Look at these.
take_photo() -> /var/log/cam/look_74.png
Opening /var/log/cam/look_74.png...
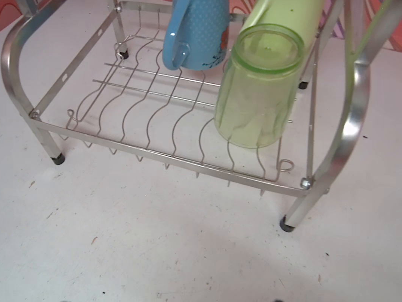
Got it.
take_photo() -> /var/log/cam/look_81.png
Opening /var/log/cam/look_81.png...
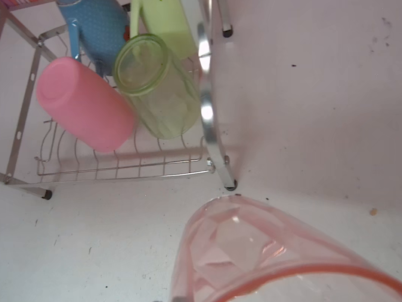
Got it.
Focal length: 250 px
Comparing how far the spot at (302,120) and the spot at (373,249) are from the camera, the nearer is the spot at (373,249).
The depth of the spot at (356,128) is 32 cm.
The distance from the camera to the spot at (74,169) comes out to 40 cm.
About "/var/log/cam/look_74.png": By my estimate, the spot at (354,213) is 31 cm from the camera.
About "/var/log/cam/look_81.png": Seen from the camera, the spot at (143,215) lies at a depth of 34 cm.
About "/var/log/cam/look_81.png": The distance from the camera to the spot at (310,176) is 31 cm.
